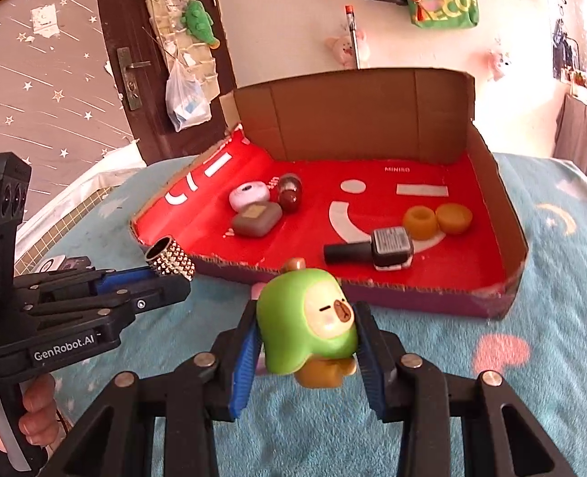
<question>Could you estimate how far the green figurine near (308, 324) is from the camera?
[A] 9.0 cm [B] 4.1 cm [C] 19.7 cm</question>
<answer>A</answer>
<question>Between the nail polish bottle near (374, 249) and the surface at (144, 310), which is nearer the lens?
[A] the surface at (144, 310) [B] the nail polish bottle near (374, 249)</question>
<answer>A</answer>
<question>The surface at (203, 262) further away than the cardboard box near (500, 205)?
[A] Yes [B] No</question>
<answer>A</answer>
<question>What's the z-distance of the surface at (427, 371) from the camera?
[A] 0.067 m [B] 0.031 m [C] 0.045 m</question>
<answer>A</answer>
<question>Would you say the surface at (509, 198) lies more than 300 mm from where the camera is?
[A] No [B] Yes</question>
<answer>A</answer>
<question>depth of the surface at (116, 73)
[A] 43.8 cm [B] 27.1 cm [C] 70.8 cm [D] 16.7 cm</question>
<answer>C</answer>
